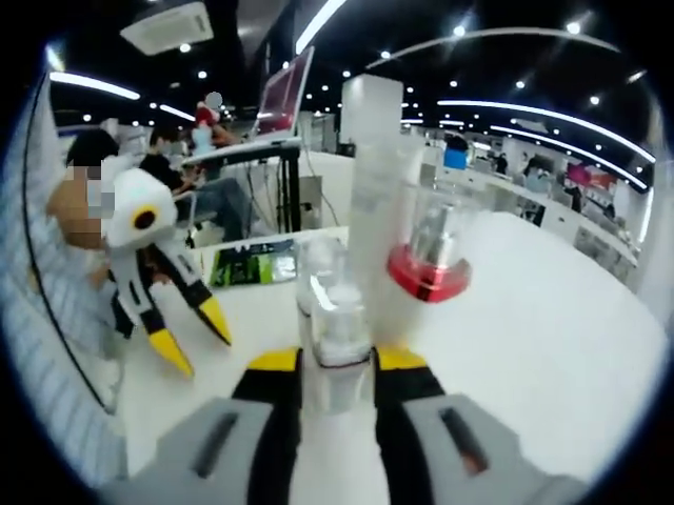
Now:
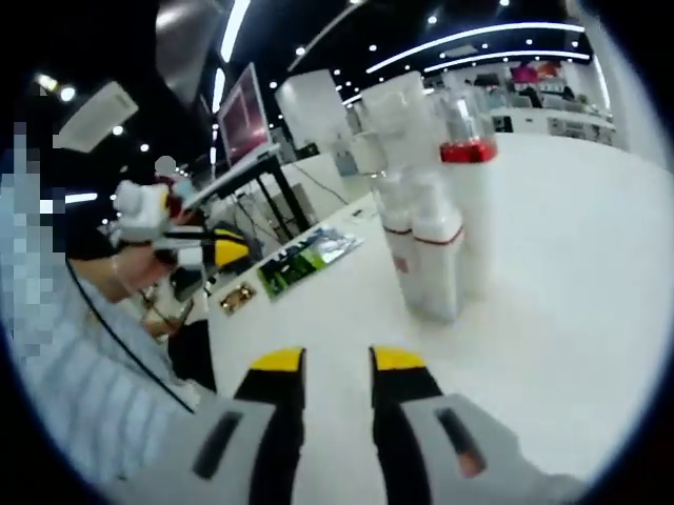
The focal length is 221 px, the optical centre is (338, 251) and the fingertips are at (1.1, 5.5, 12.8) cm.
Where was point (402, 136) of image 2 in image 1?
[372, 209]
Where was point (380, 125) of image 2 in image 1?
[360, 180]
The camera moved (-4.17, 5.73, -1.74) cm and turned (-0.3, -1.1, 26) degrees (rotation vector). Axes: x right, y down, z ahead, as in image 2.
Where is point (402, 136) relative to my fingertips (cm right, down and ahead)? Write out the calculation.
Same point in image 1: (372, 209)
Lens distortion: too large to triangulate
Depth ~ 15.1 cm
Right of the camera ~ 5.0 cm
Down from the camera ~ -9.0 cm
Offset = (right, down, depth) - fingertips = (5.0, -9.0, 15.1) - (1.1, 5.5, 12.8) = (3.9, -14.5, 2.3) cm
Between the fingers? no
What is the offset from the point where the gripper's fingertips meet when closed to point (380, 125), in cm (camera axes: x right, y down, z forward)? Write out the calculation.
Same point in image 1: (360, 180)
Lens distortion: too large to triangulate
Depth ~ 16.0 cm
Right of the camera ~ 3.5 cm
Down from the camera ~ -10.4 cm
Offset = (right, down, depth) - fingertips = (3.5, -10.4, 16.0) - (1.1, 5.5, 12.8) = (2.4, -15.9, 3.2) cm
Between the fingers? no
